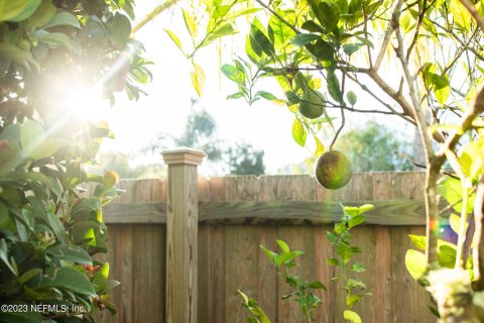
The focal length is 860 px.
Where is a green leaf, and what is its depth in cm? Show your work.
Pixel: (67, 281)
Endpoints: (42, 275), (95, 291)
Span in the image = sqrt((95 - 42)^2 + (291 - 275)^2) = 55 px
Actual span ≈ 9.4 cm
Depth = focal length * actual span / span in the image = 860 * 9.4 / 55 = 147.0 cm
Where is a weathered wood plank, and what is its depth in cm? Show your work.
Pixel: (273, 211)
Endpoints: (104, 214), (443, 205)
Span in the image = sqrt((443 - 104)^2 + (214 - 205)^2) = 339 px
Actual span ≈ 124.2 cm
Depth = focal length * actual span / span in the image = 860 * 124.2 / 339 = 315.1 cm
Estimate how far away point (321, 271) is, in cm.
309.6
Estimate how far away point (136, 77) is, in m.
1.88
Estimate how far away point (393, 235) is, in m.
2.98
